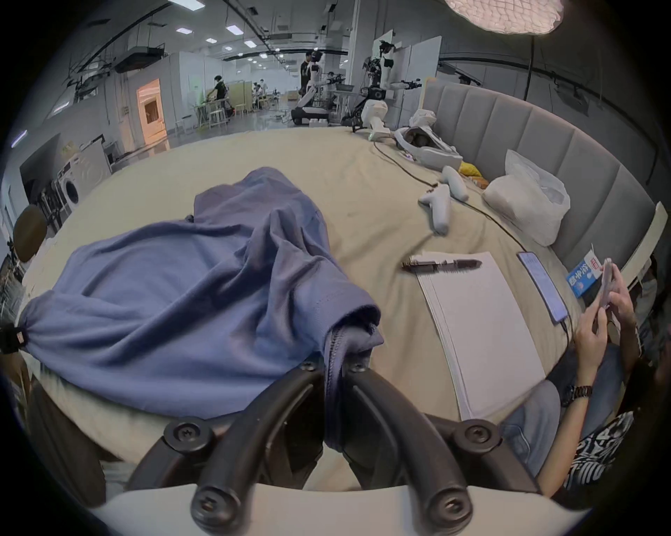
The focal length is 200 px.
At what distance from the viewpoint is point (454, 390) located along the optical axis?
0.14 metres

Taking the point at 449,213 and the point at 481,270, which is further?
the point at 449,213

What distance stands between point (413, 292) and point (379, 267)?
4.9cm

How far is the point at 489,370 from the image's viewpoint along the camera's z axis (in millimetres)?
147

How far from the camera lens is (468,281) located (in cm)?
22.6

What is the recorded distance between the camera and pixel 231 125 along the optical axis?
354.7cm

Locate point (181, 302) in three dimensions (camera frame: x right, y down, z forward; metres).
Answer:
(-0.141, 0.031, 0.145)

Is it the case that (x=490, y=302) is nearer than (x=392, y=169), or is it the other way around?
(x=490, y=302)

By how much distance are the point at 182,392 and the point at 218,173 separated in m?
0.46

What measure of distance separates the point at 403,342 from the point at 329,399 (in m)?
0.11

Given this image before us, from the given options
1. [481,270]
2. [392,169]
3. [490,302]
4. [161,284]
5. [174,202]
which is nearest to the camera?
[161,284]

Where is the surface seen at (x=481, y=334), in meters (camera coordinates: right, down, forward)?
(0.163, 0.075, 0.176)

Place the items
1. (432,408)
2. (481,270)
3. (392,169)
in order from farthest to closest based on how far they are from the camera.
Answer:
(392,169) → (481,270) → (432,408)

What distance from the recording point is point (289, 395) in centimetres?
6.7

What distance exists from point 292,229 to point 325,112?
3957mm

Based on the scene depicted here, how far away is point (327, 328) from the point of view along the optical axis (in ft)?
0.36

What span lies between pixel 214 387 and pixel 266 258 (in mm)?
126

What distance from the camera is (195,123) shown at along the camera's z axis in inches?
151.87

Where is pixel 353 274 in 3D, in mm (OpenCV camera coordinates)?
(19, 7, 218)

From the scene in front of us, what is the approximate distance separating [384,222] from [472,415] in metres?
0.27

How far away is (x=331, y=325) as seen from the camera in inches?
4.36

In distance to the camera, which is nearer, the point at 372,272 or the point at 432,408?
the point at 432,408

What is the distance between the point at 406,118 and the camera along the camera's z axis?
237.6 cm
